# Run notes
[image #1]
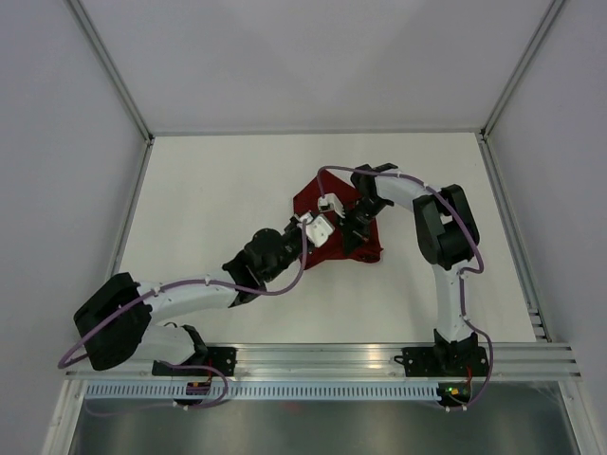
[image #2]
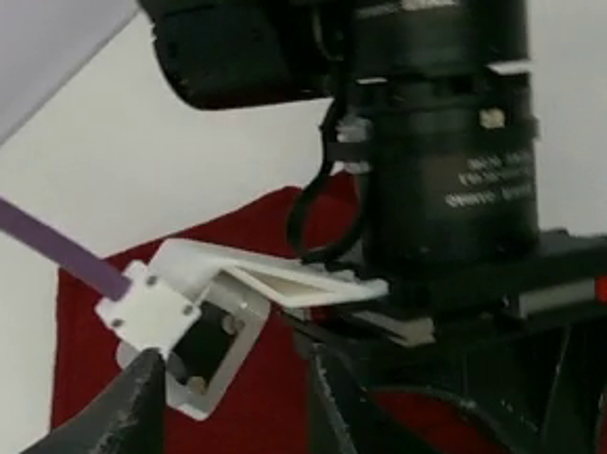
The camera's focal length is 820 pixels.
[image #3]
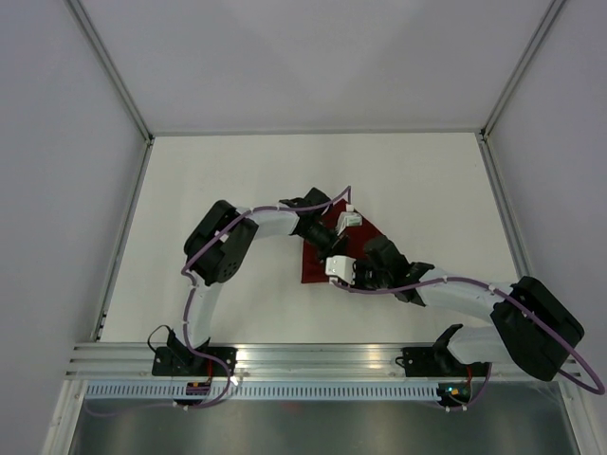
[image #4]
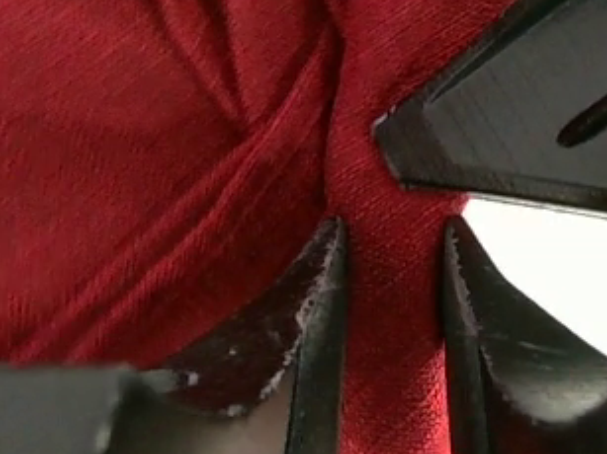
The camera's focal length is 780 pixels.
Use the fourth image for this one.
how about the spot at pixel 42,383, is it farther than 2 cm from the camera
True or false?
True
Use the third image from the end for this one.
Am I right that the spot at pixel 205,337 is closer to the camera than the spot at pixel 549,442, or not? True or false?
True
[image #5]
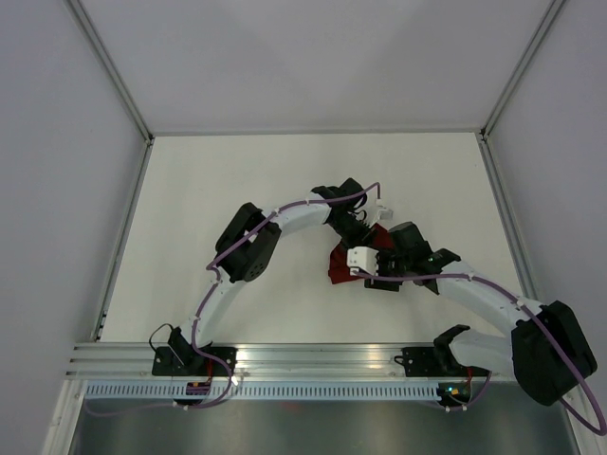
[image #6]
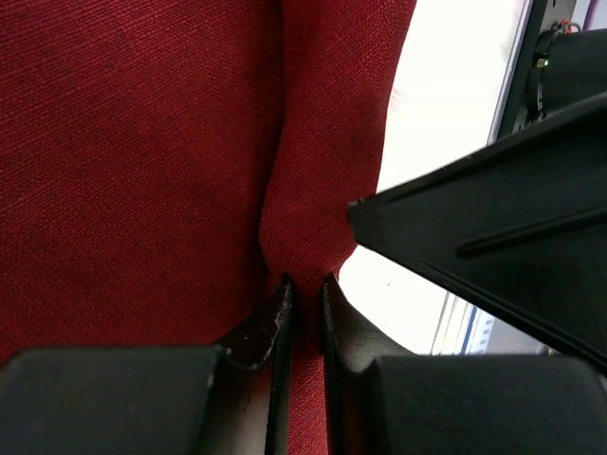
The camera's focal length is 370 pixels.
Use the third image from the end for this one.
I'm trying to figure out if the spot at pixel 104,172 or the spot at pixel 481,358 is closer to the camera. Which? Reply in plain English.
Measured from the camera, the closer of the spot at pixel 104,172 and the spot at pixel 481,358 is the spot at pixel 481,358.
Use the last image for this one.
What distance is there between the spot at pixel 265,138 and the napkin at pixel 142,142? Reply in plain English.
In the real scene, the spot at pixel 265,138 and the napkin at pixel 142,142 are separated by 4.5 cm, point to point.
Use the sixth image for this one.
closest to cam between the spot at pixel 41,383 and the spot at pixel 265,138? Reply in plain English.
Of the two, the spot at pixel 41,383 and the spot at pixel 265,138, the one nearest the camera is the spot at pixel 41,383.
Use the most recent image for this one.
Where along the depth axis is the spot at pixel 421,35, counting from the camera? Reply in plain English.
The distance from the camera to the spot at pixel 421,35 is 19.5 cm.
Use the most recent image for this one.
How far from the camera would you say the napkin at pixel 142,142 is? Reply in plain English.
In camera coordinates, the napkin at pixel 142,142 has a depth of 10.9 cm.
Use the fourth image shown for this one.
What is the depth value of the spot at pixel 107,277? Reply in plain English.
The camera sees the spot at pixel 107,277 at a depth of 13.0 cm.
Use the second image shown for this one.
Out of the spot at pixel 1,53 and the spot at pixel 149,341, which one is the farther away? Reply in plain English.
Of the pair the spot at pixel 1,53 and the spot at pixel 149,341, the one farther out is the spot at pixel 1,53.
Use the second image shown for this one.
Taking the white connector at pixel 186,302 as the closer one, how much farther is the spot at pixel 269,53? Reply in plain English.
From the viewpoint, the spot at pixel 269,53 is farther than the white connector at pixel 186,302 by approximately 4.7 cm.
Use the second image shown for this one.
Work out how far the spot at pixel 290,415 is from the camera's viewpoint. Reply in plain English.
The spot at pixel 290,415 has a depth from the camera of 37.6 cm.
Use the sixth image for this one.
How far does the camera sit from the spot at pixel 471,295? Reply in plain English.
The range from the camera to the spot at pixel 471,295 is 9.7 cm.
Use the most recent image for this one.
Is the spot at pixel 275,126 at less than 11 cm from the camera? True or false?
False
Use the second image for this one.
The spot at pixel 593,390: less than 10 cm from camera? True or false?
False
